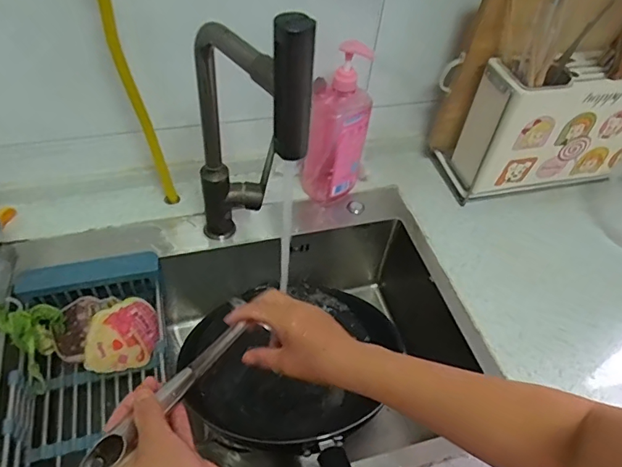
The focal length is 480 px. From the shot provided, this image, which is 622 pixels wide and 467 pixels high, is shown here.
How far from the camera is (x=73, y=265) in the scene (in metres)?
0.71

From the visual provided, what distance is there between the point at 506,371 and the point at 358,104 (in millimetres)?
432

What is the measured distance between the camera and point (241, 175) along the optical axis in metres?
0.86

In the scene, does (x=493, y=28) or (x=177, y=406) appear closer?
(x=177, y=406)

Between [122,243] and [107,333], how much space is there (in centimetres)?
15.0

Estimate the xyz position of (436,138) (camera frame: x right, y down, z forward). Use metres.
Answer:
(0.227, -0.171, 0.871)

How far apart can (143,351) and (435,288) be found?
17.60 inches

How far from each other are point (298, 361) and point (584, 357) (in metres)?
0.44

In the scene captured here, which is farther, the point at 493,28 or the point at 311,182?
the point at 311,182

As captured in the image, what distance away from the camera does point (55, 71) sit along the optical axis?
0.66 metres

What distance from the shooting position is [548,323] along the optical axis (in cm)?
70.1

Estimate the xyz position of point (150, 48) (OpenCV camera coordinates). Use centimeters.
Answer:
(-22.4, -25.9, 67.4)

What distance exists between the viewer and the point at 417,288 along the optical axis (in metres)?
0.80

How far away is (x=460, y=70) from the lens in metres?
0.75

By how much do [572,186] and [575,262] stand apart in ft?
0.55

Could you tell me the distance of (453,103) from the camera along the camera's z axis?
80.1 cm

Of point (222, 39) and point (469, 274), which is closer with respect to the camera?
point (222, 39)

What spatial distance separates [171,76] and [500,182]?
0.56 m

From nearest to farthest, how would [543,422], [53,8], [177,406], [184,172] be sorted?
[543,422], [177,406], [53,8], [184,172]

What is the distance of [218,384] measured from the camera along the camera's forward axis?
72.9 centimetres

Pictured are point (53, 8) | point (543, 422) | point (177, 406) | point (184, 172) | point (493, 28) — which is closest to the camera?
point (543, 422)

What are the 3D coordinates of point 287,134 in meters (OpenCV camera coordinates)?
(-0.022, -0.094, 0.456)

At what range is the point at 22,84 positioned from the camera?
662mm
